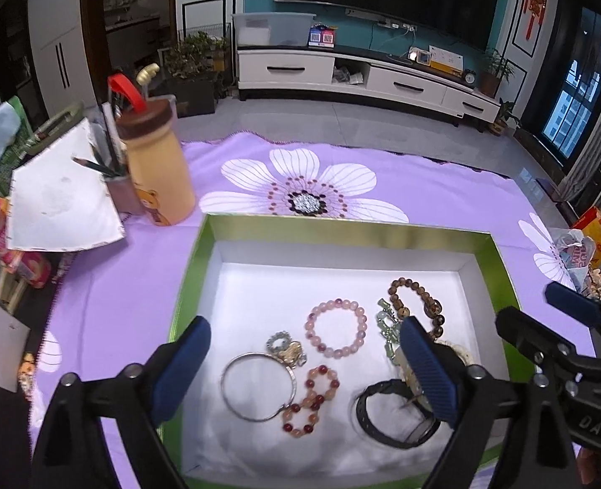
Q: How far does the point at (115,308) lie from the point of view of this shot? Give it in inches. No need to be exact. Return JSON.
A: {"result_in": 8}
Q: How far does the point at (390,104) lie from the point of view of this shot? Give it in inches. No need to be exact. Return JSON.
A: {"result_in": 62}
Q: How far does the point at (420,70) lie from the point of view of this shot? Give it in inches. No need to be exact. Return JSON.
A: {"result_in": 52}
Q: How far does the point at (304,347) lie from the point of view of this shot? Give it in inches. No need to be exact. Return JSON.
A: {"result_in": 8}
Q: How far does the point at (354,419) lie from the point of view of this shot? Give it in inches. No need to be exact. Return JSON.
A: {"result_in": 7}
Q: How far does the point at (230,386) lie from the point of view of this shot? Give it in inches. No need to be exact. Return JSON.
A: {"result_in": 7}
